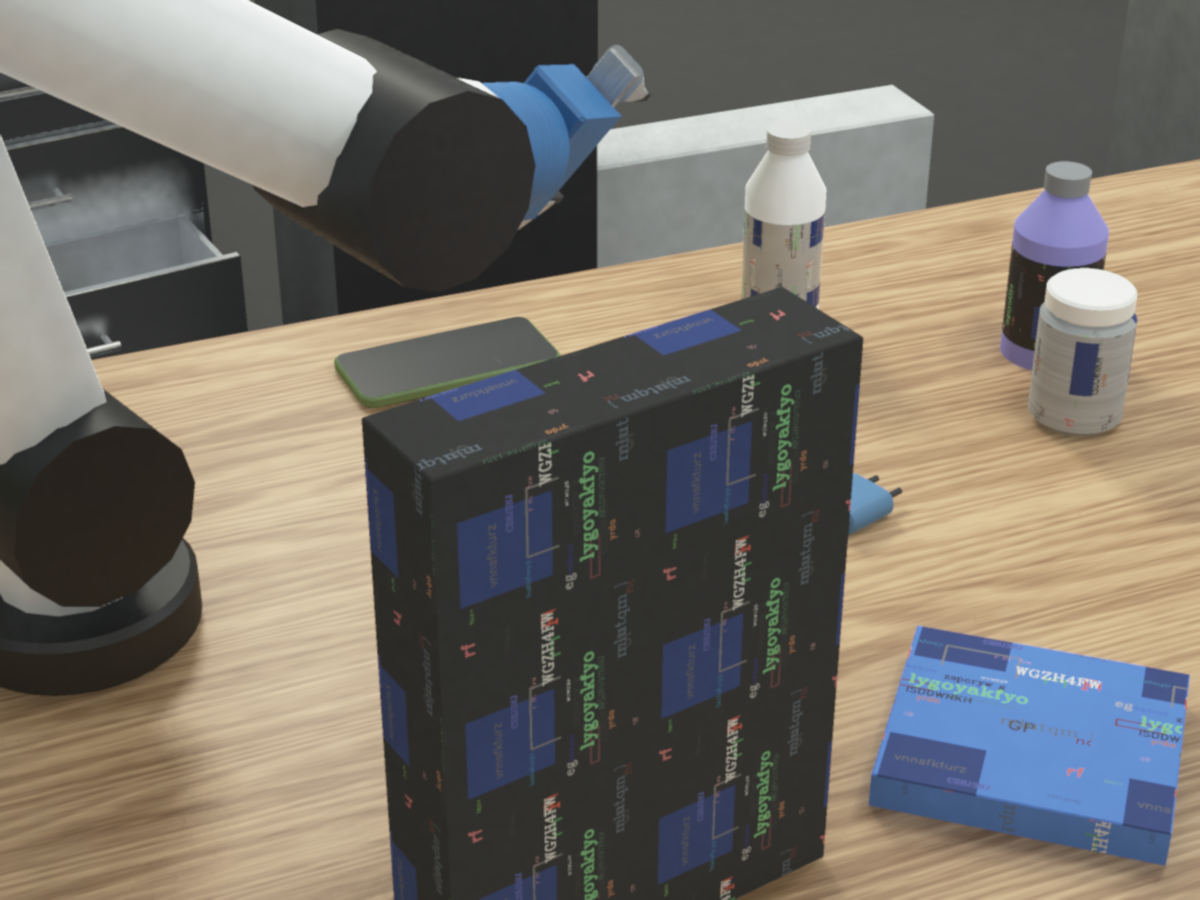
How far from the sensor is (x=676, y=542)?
851 millimetres

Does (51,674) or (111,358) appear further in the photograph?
(111,358)

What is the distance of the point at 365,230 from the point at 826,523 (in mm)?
280

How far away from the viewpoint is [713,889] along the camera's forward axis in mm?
970

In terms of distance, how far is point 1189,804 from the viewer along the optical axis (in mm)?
1042

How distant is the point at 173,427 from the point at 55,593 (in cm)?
29.1

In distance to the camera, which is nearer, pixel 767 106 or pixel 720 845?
pixel 720 845

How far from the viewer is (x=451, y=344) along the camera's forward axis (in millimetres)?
1436

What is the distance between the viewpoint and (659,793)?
0.916 m

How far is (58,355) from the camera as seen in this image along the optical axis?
3.431 feet

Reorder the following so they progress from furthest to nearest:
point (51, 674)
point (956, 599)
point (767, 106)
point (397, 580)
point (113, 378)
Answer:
1. point (767, 106)
2. point (113, 378)
3. point (956, 599)
4. point (51, 674)
5. point (397, 580)

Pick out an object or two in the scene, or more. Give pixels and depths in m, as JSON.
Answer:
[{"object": "jar", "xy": [1083, 352], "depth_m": 1.310}]

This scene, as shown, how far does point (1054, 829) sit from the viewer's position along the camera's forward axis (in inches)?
39.85

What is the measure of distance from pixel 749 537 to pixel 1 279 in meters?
0.394

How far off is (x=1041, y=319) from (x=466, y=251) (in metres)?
0.442

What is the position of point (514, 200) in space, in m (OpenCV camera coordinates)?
(-0.044, -0.128, 1.068)

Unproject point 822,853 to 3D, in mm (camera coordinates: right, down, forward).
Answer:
(108, 196, 1006)

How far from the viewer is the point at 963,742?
105.0 centimetres
